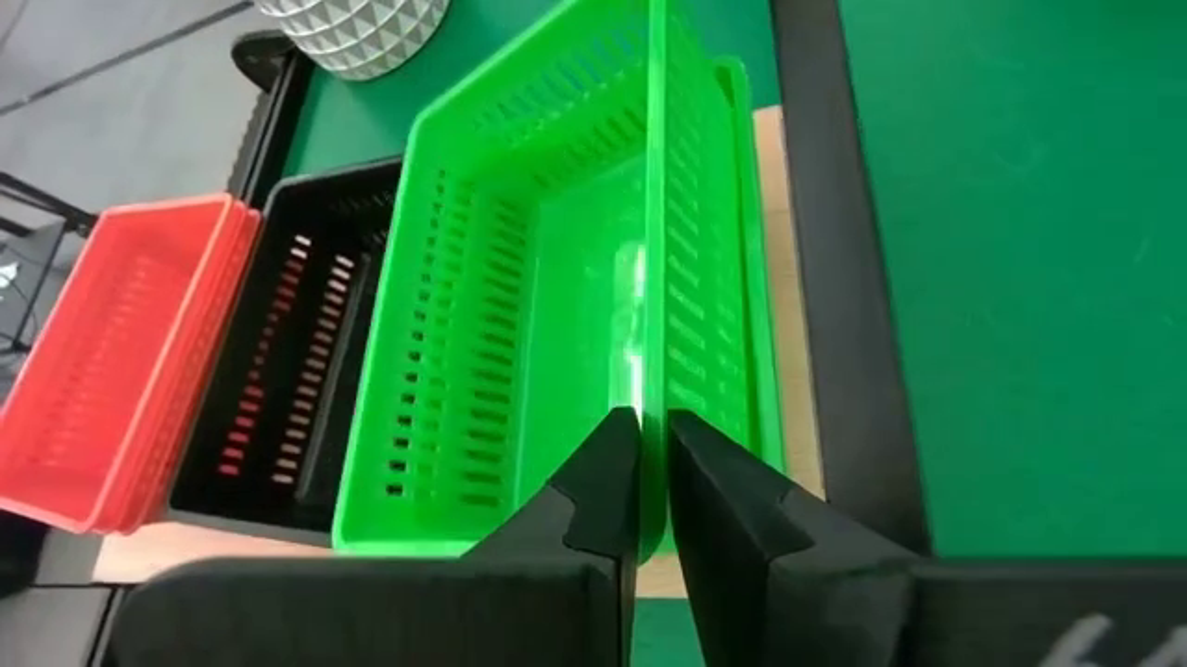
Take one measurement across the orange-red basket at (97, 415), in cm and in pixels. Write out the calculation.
Real size ≈ 15.4 cm
Edge pixels: (58, 524), (171, 203)
Apparent size = √((171 − 58)² + (524 − 203)²) = 340 px
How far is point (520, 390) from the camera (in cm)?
21.3
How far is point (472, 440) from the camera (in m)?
0.197
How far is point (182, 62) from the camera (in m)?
2.574
